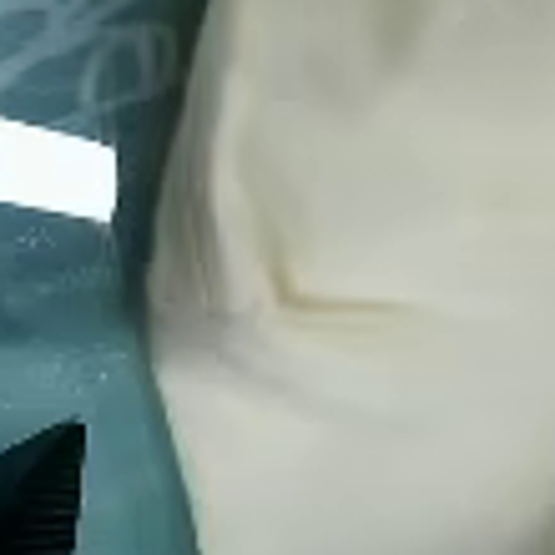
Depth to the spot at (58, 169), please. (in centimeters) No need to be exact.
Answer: 17
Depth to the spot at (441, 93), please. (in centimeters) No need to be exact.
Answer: 19
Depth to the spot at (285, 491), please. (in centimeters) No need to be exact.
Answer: 26
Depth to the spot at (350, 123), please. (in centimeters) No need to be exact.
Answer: 18
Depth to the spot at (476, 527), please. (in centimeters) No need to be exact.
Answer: 32
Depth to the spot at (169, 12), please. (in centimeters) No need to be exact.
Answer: 16
